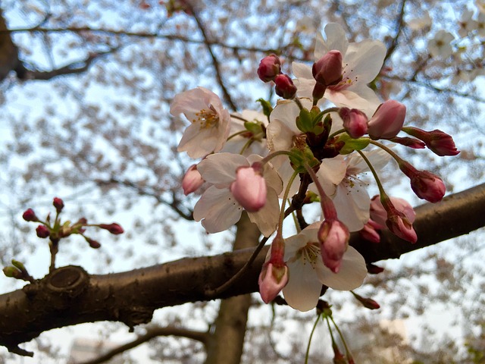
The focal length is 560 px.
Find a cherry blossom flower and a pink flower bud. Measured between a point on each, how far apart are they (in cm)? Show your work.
Cherry blossom flower: at (289, 135), depth: about 19.1 cm
Pink flower bud: at (435, 140), depth: about 18.0 cm
Offset across the image: about 4.6 cm
Depth offset = 19.1 - 18.0 = 1.1 cm
Straight-line distance = sqrt(offset across the image^2 + depth offset^2) = sqrt(4.6^2 + 1.1^2) = 4.7 cm
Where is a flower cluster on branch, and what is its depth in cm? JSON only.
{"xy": [307, 164], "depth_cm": 17.4}
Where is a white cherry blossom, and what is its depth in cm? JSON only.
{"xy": [352, 70], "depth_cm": 21.1}
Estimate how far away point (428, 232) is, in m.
0.229
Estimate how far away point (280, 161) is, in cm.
18.8
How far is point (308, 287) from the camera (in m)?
0.189
